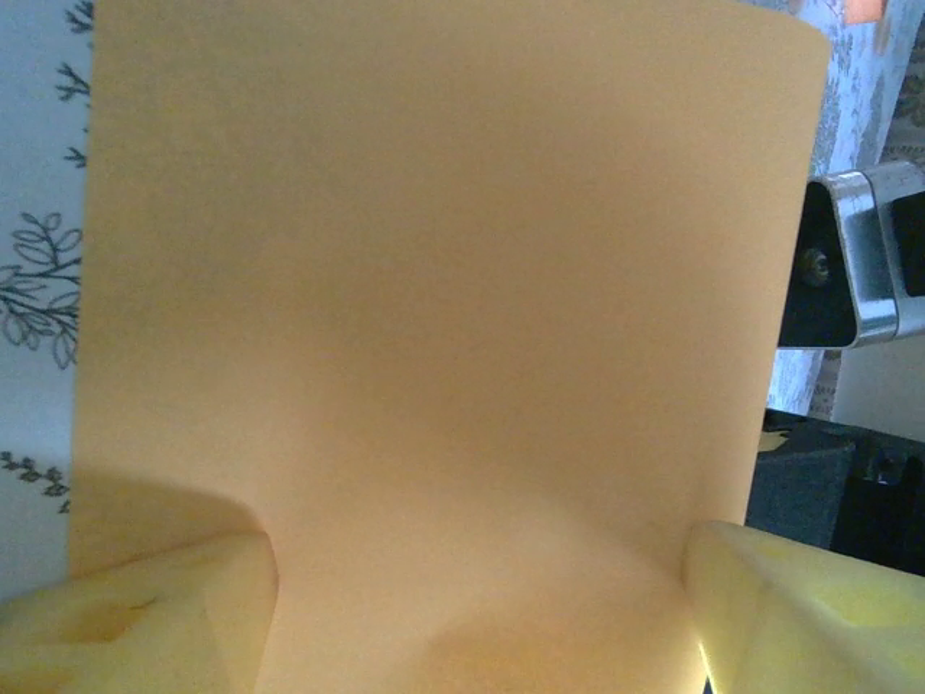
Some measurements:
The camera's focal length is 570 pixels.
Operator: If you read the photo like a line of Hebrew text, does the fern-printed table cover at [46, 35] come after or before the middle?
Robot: after
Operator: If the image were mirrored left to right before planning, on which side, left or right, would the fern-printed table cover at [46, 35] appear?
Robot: right
